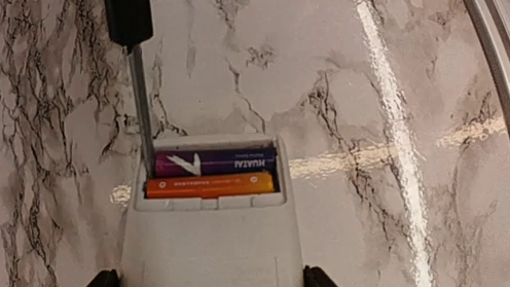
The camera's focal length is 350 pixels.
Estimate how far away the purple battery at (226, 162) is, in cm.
12.4
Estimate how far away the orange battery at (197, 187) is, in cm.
11.6
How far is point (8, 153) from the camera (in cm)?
22.7
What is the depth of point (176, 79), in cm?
21.1
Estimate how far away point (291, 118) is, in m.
0.190
